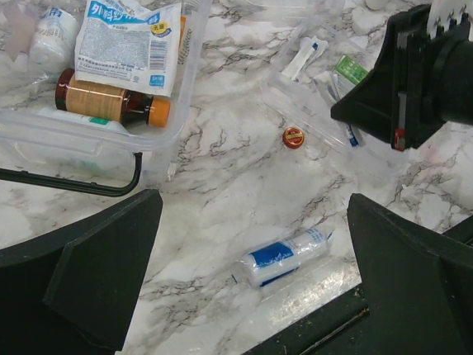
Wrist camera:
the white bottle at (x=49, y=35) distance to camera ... 28.7 centimetres
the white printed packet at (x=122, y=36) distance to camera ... 30.7 centimetres
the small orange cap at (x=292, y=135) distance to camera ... 38.6 centimetres
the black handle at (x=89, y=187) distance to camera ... 24.2 centimetres
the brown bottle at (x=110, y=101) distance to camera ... 29.9 centimetres
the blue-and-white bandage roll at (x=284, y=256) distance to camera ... 30.8 centimetres
